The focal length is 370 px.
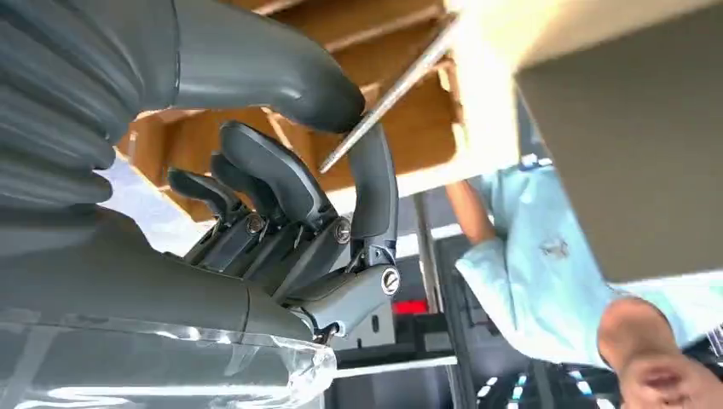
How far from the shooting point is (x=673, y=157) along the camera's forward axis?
0.731 ft

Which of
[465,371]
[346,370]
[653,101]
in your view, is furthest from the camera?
[465,371]

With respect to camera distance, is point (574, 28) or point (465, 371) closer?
point (574, 28)

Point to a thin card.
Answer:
(393, 91)

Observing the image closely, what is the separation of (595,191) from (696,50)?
166mm

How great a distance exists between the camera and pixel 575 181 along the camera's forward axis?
0.241 m

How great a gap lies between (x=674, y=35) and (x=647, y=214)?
8.07 inches

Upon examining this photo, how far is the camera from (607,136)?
0.841 ft

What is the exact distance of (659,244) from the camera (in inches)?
7.41

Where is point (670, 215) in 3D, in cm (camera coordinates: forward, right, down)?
(19.7, 16.7, 0.4)

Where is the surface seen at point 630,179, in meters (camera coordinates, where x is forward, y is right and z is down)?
(0.224, 0.165, -0.017)

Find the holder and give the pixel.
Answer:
(401, 141)

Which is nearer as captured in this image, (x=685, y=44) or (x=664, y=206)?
(x=664, y=206)

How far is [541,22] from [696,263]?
0.230 metres

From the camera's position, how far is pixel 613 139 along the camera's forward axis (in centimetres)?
25.3

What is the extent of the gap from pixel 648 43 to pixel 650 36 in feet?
0.042

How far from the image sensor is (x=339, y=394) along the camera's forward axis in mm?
3839

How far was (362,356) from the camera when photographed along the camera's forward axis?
40.07 inches

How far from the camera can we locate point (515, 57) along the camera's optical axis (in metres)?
0.349
